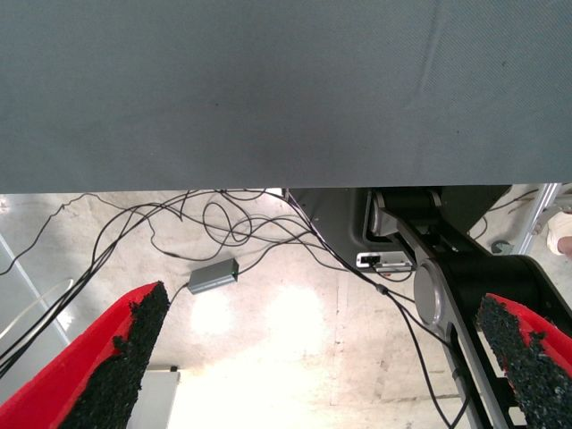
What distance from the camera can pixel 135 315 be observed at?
7.8 cm

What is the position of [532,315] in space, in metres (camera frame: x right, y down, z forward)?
(0.058, 0.023, 0.082)

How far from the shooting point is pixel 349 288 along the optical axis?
1.590m

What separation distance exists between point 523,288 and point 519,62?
42.8cm

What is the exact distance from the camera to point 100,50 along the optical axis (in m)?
0.192

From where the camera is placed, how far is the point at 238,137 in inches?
8.90

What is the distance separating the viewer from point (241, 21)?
0.612ft

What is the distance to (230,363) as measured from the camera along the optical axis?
1924 millimetres

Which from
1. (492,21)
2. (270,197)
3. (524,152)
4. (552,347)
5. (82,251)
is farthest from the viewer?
(82,251)

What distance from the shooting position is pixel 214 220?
134.6 centimetres

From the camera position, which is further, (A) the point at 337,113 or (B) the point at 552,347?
(A) the point at 337,113

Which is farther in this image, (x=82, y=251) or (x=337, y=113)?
(x=82, y=251)

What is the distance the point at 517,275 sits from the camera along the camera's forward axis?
1.733ft

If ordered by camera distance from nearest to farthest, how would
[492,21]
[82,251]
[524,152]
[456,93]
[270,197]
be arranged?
[492,21] < [456,93] < [524,152] < [270,197] < [82,251]

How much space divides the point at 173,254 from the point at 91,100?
1.308m

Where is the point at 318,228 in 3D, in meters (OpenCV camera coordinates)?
(0.075, 0.029, 0.987)

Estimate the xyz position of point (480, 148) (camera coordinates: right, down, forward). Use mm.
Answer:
(129, -48, 237)

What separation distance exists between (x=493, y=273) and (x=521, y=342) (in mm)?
525

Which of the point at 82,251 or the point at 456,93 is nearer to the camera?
the point at 456,93

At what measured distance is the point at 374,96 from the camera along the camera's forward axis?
21.3 cm

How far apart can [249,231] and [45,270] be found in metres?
0.918

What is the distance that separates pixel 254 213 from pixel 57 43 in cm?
114.2

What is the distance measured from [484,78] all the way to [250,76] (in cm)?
14.1
